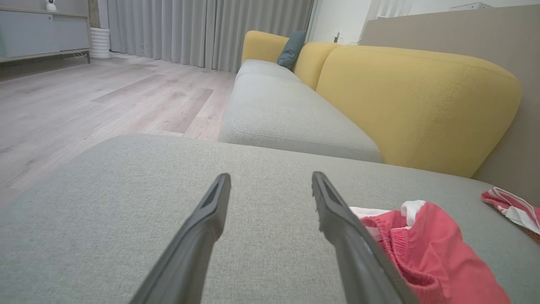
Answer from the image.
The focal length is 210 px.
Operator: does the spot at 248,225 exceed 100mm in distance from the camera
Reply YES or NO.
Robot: YES.
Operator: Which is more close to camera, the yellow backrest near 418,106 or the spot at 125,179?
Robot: The spot at 125,179.
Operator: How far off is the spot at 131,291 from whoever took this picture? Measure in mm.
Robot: Around 174mm.
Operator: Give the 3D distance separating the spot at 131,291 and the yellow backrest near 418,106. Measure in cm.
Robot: Around 81.0cm.
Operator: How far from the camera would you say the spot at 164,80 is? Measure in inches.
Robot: Around 89.0in.
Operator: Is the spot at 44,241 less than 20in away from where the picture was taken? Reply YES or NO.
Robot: YES.
